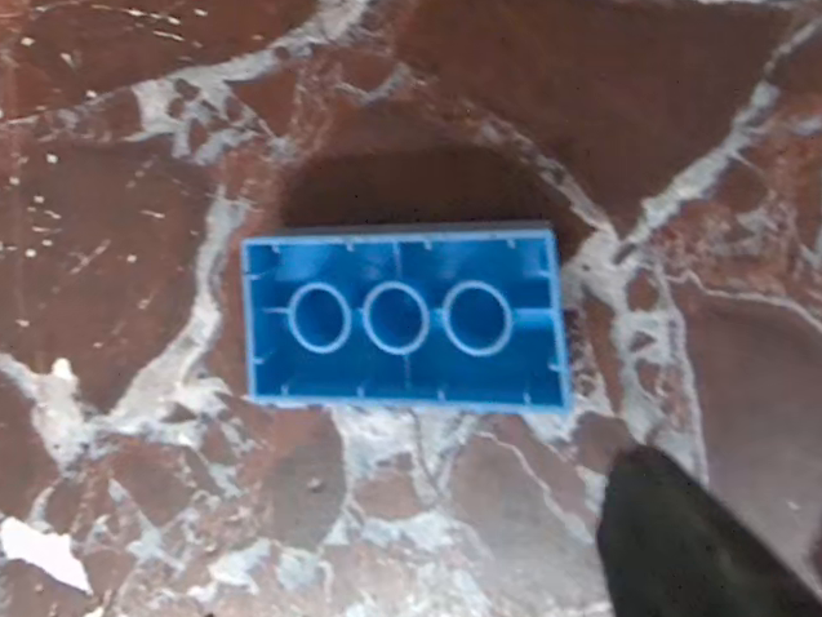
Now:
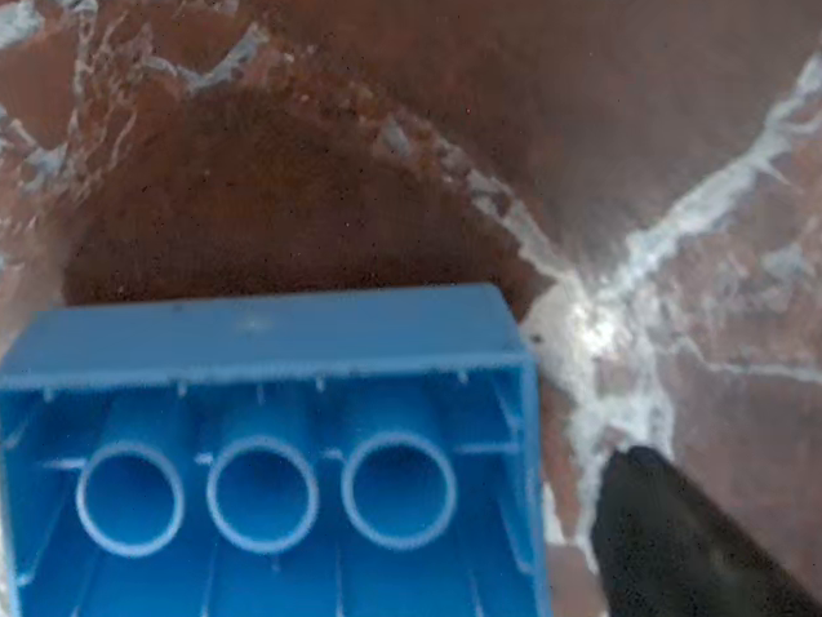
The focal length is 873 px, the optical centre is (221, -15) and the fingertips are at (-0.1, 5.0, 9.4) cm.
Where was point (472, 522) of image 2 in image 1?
[523, 340]
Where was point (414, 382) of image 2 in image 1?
[484, 249]
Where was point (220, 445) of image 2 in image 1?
[371, 286]
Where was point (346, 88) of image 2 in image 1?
[457, 101]
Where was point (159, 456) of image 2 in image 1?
[336, 291]
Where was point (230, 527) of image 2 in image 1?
[377, 338]
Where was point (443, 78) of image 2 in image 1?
[517, 95]
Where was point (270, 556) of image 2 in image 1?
[402, 357]
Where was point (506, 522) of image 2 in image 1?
[542, 340]
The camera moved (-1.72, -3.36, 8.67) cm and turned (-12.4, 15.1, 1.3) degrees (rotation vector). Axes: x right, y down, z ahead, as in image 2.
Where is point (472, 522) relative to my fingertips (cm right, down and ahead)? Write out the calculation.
Same point in image 1: (523, 340)
Lens distortion: small
Without the rotation = (523, 340) rotated by (12.4, -15.1, -1.3) degrees = (276, 118)
Disparity in y = 118 − 522 = -404 px
Pixels from centre = 118 − (-15) = 133 px
Depth = (focal length × move down − pixels from centre × move ahead) / disparity = (873 × (-3.36) − 133 × 8.67) / (-404) = (-2933.28 − 1153.11) / (-404) = -4086.39 / (-404) = 10.1 cm
Right of the camera ≈ 2.9 cm
Down from the camera ≈ 5.8 cm
From the fingertips = (right, down, depth) − fingertips = (2.9, 5.8, 10.1) − (-0.1, 5.0, 9.4) = (3.0, 0.8, 0.7) cm
Between the fingers? maybe
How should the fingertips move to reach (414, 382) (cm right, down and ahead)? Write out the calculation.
Same point in image 1: (484, 249)
Lens distortion: small
Without the rotation = (484, 249) rotated by (12.4, -15.1, -1.3) degrees = (244, 42)
Disparity in y = 42 − 382 = -340 px
Pixels from centre = 42 − (-15) = 57 px
Depth = (focal length × move down − pixels from centre × move ahead) / disparity = (873 × (-3.36) − 57 × 8.67) / (-340) = (-2933.28 − 494.19) / (-340) = -3427.47 / (-340) = 10.1 cm
Right of the camera ≈ 2.2 cm
Down from the camera ≈ 4.3 cm
From the fingertips = (right, down, depth) − fingertips = (2.2, 4.3, 10.1) − (-0.1, 5.0, 9.4) = (2.3, -0.7, 0.7) cm
Between the fingers? maybe
